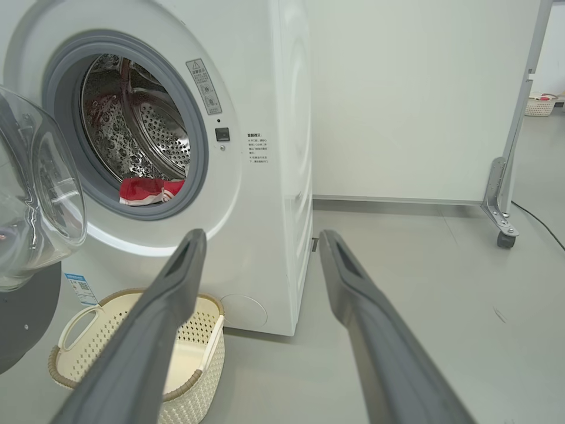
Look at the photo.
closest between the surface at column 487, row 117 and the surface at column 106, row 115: The surface at column 106, row 115.
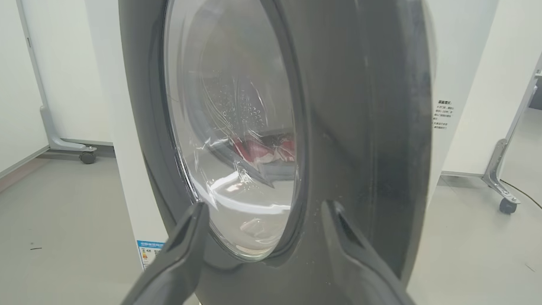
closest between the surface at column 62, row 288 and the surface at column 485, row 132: The surface at column 62, row 288.
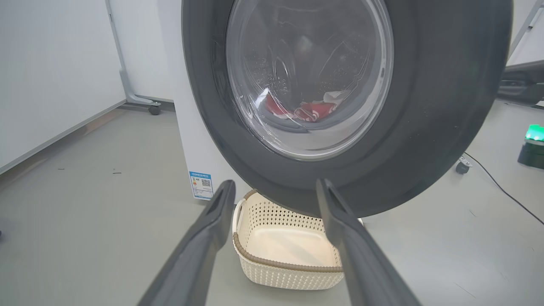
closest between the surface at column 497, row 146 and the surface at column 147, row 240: The surface at column 147, row 240.
